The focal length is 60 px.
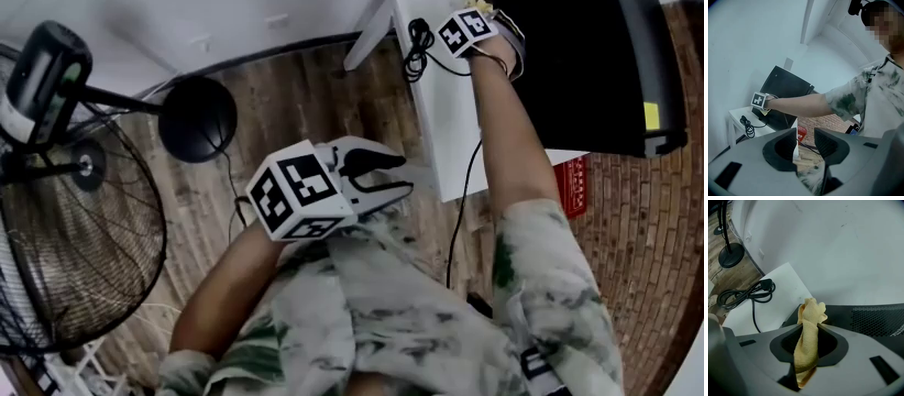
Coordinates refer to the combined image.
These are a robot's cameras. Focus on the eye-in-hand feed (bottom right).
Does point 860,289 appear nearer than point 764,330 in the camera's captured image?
No

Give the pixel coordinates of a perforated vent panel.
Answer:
(886, 319)

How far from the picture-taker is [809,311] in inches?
4.14

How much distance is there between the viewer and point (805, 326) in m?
0.10

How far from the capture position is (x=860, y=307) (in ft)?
0.29

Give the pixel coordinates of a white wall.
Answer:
[847,246]

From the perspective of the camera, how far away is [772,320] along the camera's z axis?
188mm

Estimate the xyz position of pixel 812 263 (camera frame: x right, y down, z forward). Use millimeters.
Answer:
(33, -191, 291)

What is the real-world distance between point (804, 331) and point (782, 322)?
0.499ft

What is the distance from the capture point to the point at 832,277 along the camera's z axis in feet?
0.96

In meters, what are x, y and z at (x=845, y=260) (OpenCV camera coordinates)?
(0.178, -0.168, 0.196)

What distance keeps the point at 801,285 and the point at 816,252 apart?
180 millimetres

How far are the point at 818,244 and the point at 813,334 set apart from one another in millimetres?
330

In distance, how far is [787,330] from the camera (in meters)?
0.08

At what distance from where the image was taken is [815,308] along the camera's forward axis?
0.348 ft

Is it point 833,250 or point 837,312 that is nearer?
point 837,312

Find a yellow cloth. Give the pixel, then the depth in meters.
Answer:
(808, 334), 0.089 meters

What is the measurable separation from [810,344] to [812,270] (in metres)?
0.34

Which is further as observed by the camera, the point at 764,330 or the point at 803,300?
the point at 803,300

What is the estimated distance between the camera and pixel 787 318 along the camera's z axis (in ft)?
0.74
